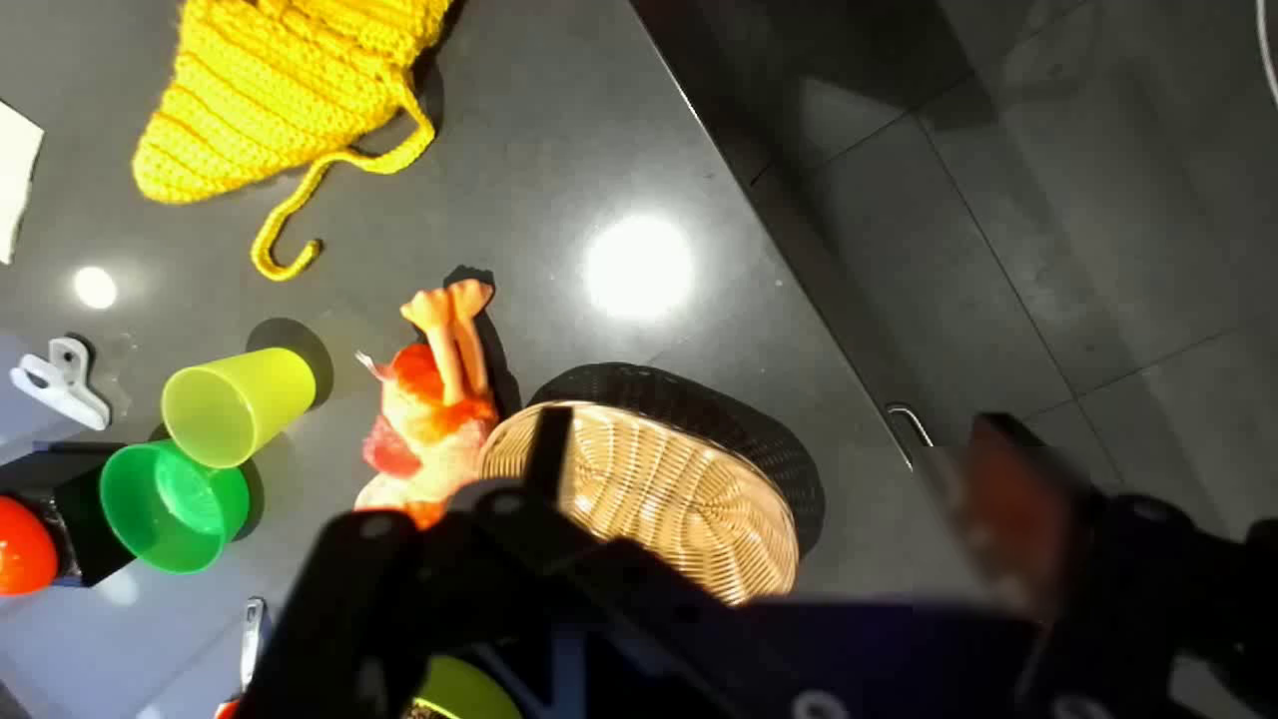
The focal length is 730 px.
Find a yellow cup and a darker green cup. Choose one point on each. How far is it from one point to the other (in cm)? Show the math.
Yellow cup: pixel (256, 399), depth ≈ 50.9 cm
Darker green cup: pixel (175, 504), depth ≈ 63.4 cm
Difference in the image plane ≈ 16.7 cm
Depth difference = 63.4 - 50.9 = 12.5 cm
Straight-line distance = √(difference in the image plane² + depth difference²) = √(16.7² + 12.5²) = 20.9 cm
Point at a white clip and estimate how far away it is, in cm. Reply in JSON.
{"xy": [62, 382], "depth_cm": 61.1}
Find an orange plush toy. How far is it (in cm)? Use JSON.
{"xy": [435, 424], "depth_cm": 48.5}
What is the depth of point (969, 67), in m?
1.27
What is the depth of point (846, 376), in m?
0.48
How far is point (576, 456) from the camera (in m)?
0.54
